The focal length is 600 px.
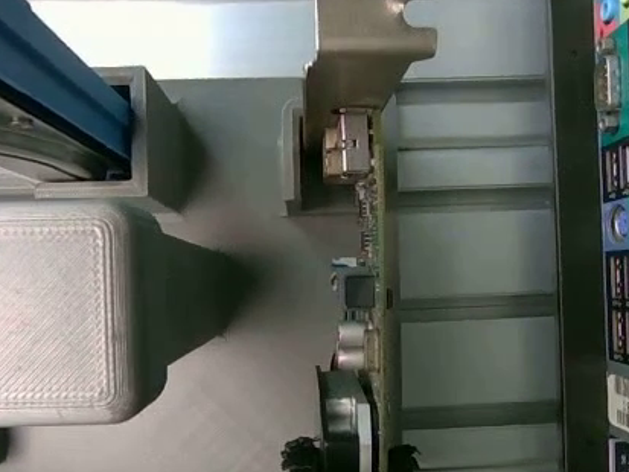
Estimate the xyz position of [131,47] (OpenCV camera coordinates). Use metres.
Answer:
(-0.066, -0.068, 0.225)

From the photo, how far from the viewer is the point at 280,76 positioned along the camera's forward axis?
220 millimetres

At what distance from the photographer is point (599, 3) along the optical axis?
0.664 ft

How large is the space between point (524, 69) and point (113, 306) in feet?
0.634

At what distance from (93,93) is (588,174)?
6.12 inches

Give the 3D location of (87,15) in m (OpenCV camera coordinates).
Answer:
(-0.083, -0.080, 0.226)

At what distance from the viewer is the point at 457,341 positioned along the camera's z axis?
0.217 m

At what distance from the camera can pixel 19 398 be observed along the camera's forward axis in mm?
72

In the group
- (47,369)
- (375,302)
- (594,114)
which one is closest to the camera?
(47,369)

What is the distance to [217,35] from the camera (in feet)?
0.737

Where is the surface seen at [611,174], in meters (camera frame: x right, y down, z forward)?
(0.098, -0.020, 0.197)

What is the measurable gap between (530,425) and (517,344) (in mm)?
30

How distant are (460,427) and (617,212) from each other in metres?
0.092

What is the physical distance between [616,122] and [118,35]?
0.175 m

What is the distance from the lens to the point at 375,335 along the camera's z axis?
151 mm

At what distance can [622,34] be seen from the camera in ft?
0.622

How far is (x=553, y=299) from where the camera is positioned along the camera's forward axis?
0.707ft

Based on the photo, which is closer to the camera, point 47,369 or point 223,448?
point 47,369

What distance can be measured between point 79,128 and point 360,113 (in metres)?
0.067

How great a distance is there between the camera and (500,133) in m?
0.222

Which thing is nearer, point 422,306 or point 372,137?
point 372,137

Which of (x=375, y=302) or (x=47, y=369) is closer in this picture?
(x=47, y=369)

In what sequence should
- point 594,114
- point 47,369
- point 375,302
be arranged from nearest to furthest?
point 47,369
point 375,302
point 594,114
